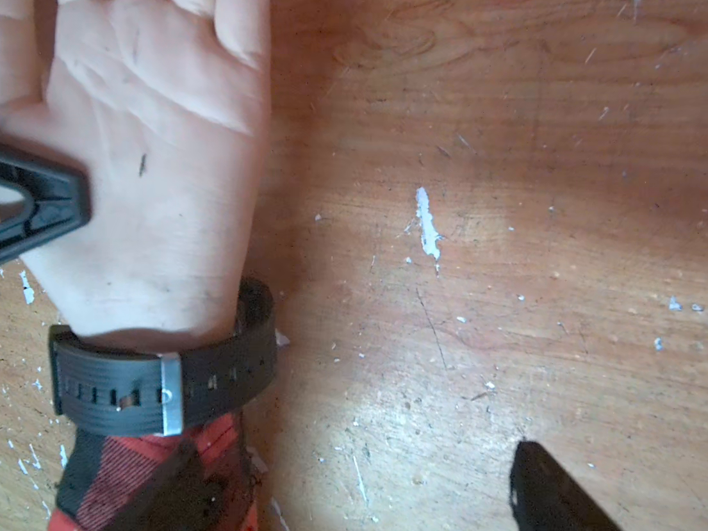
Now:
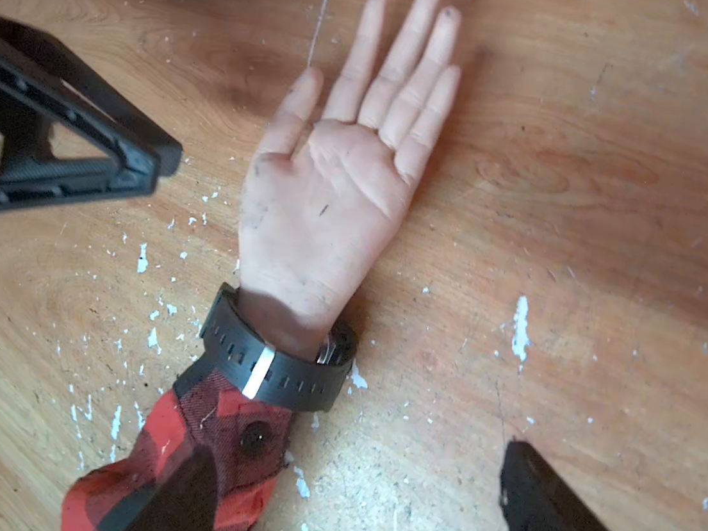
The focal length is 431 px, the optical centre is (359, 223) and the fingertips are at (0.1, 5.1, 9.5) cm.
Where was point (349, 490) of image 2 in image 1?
[304, 451]
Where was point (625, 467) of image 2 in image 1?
[568, 335]
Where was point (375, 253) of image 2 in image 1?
[251, 193]
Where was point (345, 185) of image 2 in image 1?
[157, 109]
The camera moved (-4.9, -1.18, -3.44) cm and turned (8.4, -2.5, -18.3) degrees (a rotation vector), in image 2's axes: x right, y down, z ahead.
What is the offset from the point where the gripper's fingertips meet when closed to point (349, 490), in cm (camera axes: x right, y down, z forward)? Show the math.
Same point in image 1: (304, 451)
Lens distortion: small
Corrected for the turn = (304, 451) rotated by (-8.4, 2.5, 18.3) degrees = (234, 506)
Disparity in x = 234 − 349 = -115 px
Pixels from centre = 234 − 359 = -125 px
Depth = (focal length × move right − pixels from centre × move ahead) / disparity = (431 × (-4.9) − (-125) × (-3.44)) / (-115) = (-2111.9 − 430) / (-115) = -2541.9 / (-115) = 22.1 cm
Right of the camera ≈ -0.5 cm
Down from the camera ≈ 12.8 cm
Offset = (right, down, depth) − fingertips = (-0.5, 12.8, 22.1) − (0.1, 5.1, 9.5) = (-0.6, 7.7, 12.6) cm
Between the fingers? no
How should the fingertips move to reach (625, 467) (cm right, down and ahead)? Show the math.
Same point in image 1: (568, 335)
Lens distortion: small
Corrected for the turn = (568, 335) rotated by (-8.4, 2.5, 18.3) degrees = (545, 478)
Disparity in x = 545 − 625 = -80 px
Pixels from centre = 545 − 359 = 186 px
Depth = (focal length × move right − pixels from centre × move ahead) / disparity = (431 × (-4.9) − 186 × (-3.44)) / (-80) = (-2111.9 − (-639.84)) / (-80) = -1472.06 / (-80) = 18.4 cm
Right of the camera ≈ 11.4 cm
Down from the camera ≈ 9.8 cm
Offset = (right, down, depth) − fingertips = (11.4, 9.8, 18.4) − (0.1, 5.1, 9.5) = (11.3, 4.7, 8.9) cm
Between the fingers? no
